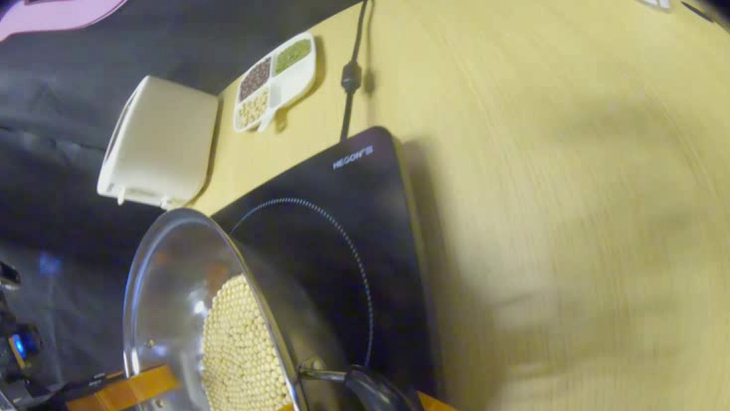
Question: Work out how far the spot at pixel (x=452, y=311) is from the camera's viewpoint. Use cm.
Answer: 21.6 cm.

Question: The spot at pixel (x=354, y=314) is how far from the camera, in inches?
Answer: Its depth is about 8.0 in.

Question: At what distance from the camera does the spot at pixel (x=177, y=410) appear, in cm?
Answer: Its depth is about 21.1 cm.

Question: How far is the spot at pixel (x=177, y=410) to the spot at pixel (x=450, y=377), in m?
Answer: They're about 0.265 m apart.

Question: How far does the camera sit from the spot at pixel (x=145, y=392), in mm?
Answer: Roughly 201 mm from the viewpoint.

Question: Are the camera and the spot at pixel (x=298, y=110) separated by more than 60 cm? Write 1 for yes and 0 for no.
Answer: 0

